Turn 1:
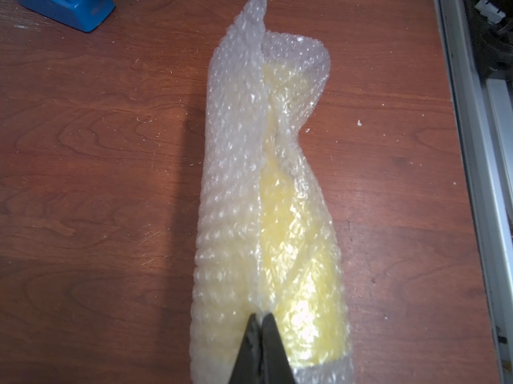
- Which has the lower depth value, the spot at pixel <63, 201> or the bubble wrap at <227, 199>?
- The bubble wrap at <227, 199> is closer to the camera.
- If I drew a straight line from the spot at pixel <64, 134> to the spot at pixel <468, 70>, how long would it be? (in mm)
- Best guess: 435 mm.
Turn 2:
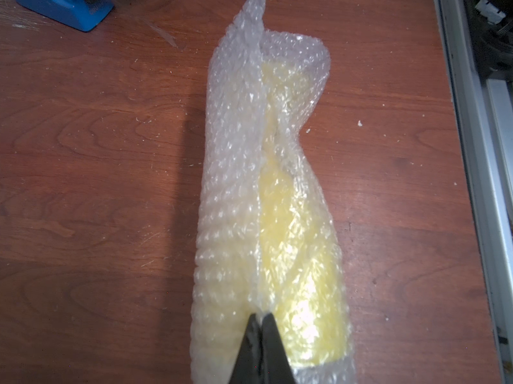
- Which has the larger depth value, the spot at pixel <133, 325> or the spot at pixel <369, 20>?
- The more distant is the spot at pixel <369, 20>.
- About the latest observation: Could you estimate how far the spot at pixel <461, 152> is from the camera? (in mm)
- I'd estimate 224 mm.
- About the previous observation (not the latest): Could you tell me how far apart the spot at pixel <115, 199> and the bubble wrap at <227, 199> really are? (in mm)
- Estimated: 145 mm.
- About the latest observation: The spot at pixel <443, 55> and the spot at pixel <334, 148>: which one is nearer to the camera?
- The spot at pixel <334, 148>, I think.
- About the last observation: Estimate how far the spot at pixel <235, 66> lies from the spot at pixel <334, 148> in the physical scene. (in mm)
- About 121 mm, straight-line.
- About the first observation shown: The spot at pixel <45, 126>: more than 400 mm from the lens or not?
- nope
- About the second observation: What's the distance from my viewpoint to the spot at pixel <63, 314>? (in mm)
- Maybe 170 mm.
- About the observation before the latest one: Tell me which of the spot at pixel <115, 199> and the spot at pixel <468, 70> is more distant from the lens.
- the spot at pixel <468, 70>
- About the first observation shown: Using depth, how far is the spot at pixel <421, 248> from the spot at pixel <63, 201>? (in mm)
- 319 mm
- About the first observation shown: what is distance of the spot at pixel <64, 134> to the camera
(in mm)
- Approximately 219 mm.
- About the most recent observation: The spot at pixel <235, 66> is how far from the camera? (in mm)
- It's about 135 mm away.
